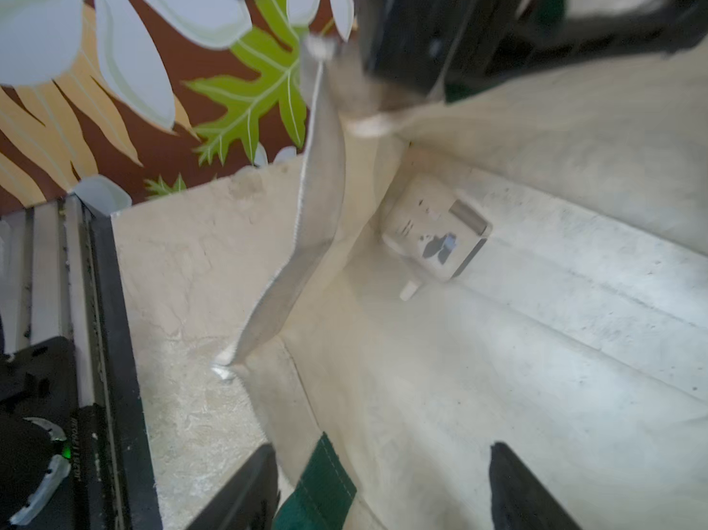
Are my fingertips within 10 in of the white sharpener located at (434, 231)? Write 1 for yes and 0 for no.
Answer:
1
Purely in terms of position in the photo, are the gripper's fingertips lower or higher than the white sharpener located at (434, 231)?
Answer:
lower
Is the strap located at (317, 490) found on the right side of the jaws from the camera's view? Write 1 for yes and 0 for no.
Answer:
0
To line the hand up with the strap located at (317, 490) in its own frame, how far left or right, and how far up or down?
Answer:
3.2 cm to the left / 6.8 cm down
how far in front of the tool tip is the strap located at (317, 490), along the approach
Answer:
about 3.4 cm
